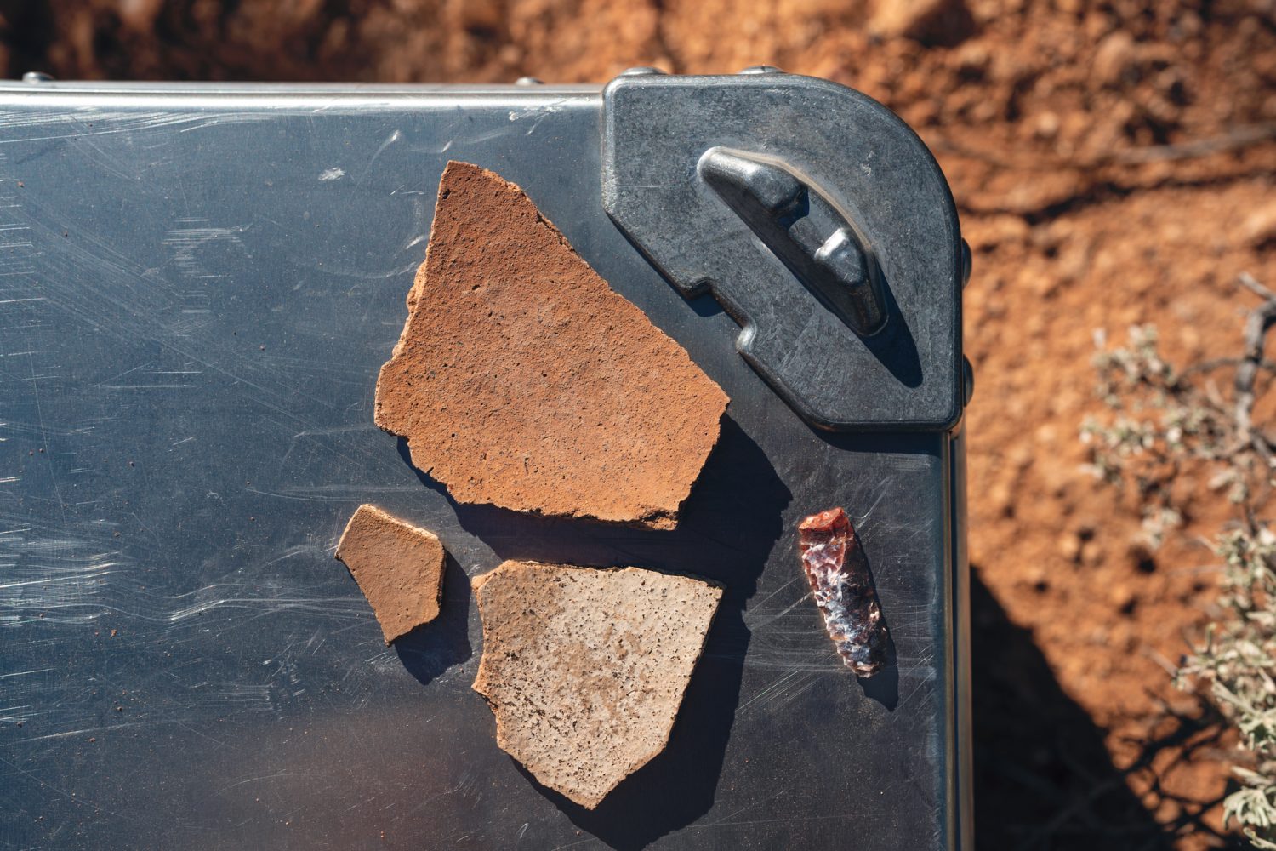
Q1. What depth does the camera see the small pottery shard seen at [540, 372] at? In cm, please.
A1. 23

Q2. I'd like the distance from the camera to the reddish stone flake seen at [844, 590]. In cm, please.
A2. 23

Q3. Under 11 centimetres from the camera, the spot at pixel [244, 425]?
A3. No.

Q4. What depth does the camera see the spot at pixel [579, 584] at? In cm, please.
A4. 23

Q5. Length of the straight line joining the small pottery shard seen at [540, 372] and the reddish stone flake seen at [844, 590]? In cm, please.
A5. 8

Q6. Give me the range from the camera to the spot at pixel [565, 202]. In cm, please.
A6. 23

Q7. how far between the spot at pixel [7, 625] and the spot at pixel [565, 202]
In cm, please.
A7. 15

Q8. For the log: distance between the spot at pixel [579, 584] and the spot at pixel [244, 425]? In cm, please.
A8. 8

